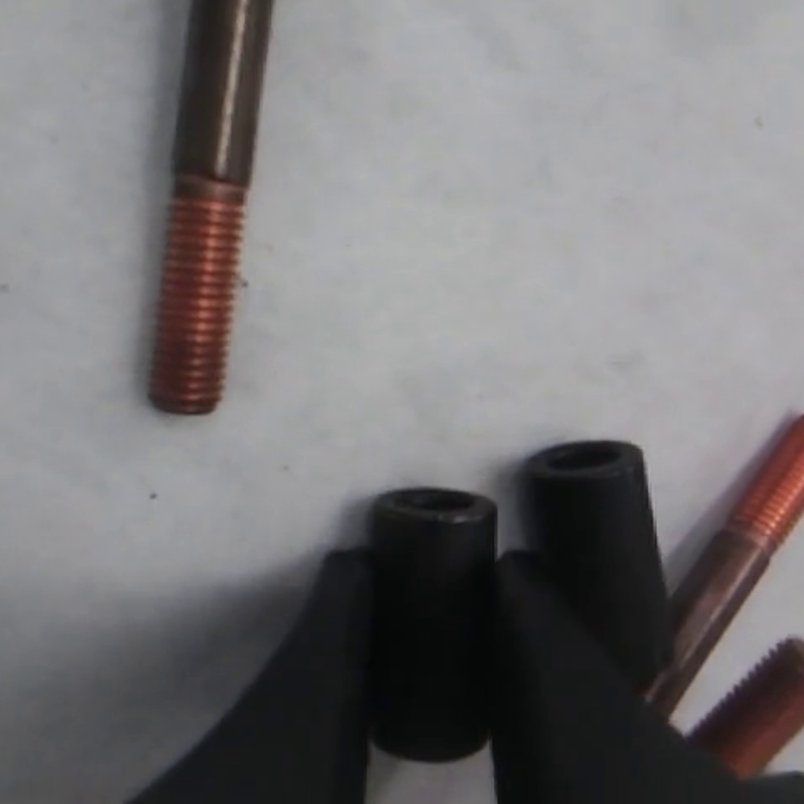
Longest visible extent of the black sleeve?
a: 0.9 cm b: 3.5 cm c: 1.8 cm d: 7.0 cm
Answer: b: 3.5 cm
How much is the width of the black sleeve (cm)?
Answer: 1.4 cm
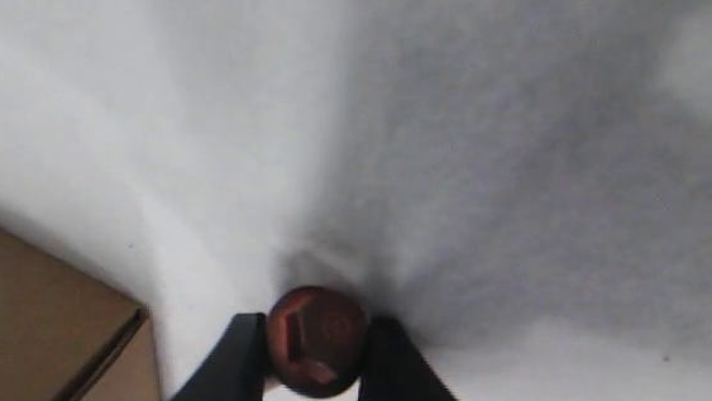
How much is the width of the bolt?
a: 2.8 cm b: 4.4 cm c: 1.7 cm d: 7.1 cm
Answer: c: 1.7 cm
